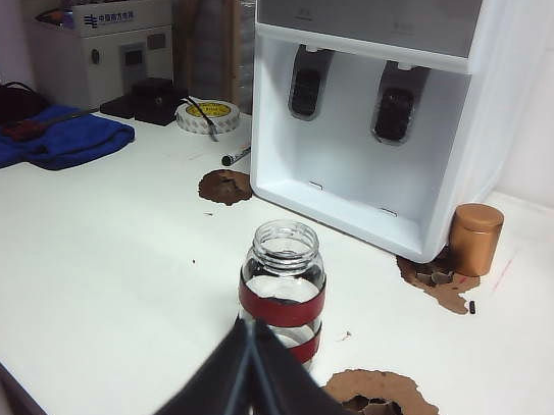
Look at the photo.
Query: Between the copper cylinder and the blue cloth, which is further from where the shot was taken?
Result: blue cloth
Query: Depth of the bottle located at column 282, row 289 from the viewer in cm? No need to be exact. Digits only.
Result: 32
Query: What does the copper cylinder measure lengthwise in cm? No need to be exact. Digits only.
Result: 8
